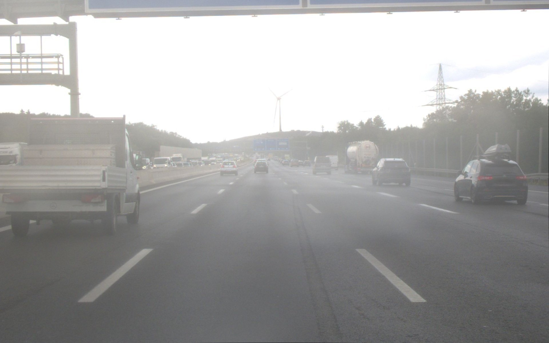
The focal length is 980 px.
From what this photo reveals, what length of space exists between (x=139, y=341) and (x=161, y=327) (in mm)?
588

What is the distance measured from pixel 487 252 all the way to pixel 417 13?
12248 mm

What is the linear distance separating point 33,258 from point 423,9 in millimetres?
14854

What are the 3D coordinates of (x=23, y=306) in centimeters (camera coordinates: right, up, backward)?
(-263, -145, -1032)

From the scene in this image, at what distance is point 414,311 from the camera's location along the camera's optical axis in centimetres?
1004

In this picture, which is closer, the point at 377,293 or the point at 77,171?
the point at 377,293

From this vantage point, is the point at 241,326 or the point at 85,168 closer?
the point at 241,326

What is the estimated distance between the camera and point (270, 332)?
341 inches

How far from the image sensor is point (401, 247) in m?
17.1

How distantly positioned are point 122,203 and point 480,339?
37.9ft

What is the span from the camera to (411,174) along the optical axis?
182 ft

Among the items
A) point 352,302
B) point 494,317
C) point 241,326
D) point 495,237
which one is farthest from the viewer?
point 495,237

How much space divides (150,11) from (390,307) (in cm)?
1833

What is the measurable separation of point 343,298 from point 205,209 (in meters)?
18.8

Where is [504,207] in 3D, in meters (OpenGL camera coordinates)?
(7.35, -1.24, -31.11)

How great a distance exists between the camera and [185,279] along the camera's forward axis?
40.8 ft

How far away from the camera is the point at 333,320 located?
9312 mm

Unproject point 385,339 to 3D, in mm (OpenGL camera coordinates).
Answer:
(962, -1459, -8399)

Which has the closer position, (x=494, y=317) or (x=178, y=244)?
(x=494, y=317)

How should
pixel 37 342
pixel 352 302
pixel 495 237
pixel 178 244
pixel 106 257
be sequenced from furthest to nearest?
pixel 495 237 → pixel 178 244 → pixel 106 257 → pixel 352 302 → pixel 37 342

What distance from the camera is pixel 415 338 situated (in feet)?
27.9

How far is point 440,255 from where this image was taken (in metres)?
15.7

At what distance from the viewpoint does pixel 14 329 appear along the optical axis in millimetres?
8766
